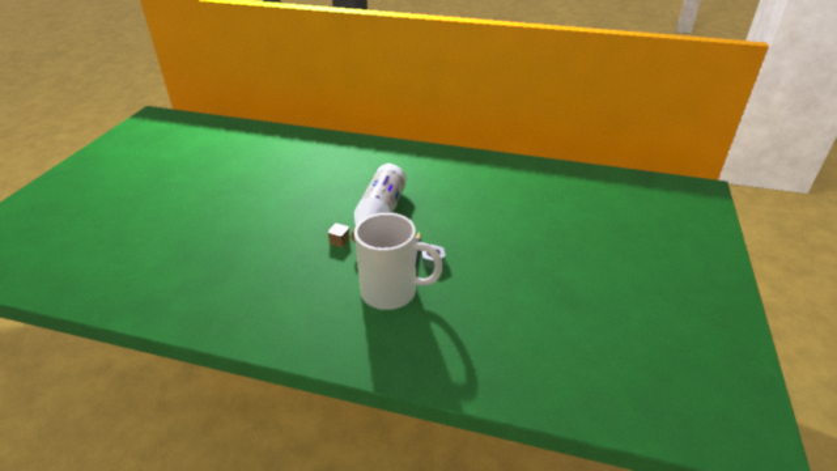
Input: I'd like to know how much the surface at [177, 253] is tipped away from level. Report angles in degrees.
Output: 0 deg
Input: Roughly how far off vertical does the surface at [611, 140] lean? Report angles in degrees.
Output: 0 deg
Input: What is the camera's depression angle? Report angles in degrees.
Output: 38 deg
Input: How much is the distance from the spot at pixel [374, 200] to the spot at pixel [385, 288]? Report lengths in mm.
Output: 179 mm
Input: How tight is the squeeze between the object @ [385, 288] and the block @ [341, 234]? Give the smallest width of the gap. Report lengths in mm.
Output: 79 mm
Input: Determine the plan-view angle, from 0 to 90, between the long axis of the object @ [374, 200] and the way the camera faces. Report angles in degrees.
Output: 14 deg
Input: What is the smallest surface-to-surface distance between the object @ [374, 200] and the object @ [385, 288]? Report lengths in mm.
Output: 44 mm
